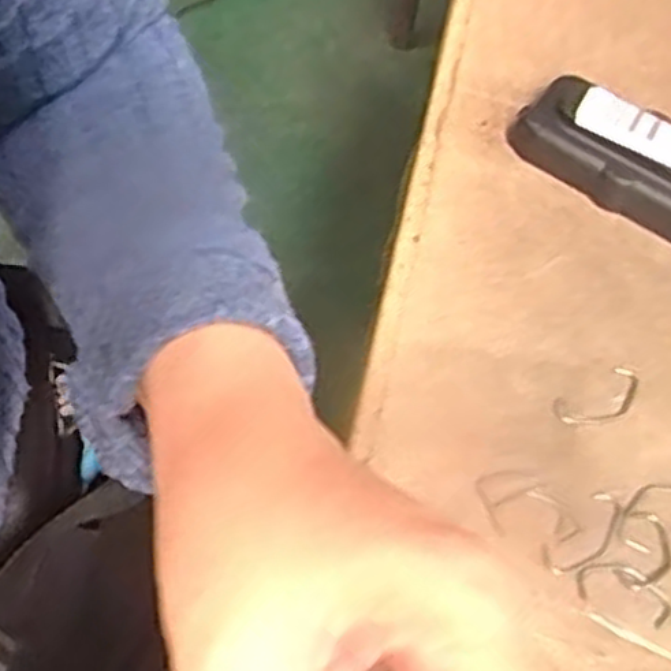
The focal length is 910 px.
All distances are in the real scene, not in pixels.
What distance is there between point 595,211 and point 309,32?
1.383 meters

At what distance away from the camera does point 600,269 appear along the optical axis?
422mm

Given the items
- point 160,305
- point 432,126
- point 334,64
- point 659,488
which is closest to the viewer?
point 160,305

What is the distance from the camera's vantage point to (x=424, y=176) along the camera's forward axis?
43.5 cm

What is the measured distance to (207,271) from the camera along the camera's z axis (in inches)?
9.54

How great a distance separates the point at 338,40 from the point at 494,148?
128.4 cm

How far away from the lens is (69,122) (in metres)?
0.288

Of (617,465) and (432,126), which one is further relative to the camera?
(432,126)

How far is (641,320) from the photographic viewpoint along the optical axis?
0.411 metres

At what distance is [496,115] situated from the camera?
0.458 meters

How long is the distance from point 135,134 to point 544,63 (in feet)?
0.910

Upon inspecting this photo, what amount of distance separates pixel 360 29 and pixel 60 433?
1379 millimetres

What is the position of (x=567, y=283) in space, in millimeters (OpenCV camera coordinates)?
(103, -24, 415)

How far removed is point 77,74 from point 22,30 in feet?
0.122

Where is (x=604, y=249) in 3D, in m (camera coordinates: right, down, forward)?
(0.122, -0.040, 0.426)

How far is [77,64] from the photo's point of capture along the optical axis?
28.5 cm

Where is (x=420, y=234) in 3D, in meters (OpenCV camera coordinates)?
(0.038, -0.046, 0.419)

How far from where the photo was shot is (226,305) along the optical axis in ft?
0.760

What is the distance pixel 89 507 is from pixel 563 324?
0.212 meters

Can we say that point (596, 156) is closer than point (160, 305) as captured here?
No

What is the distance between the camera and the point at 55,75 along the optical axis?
0.926 ft

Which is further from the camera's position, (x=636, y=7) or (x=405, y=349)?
(x=636, y=7)

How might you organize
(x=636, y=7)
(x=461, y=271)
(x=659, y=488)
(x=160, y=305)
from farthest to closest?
1. (x=636, y=7)
2. (x=461, y=271)
3. (x=659, y=488)
4. (x=160, y=305)
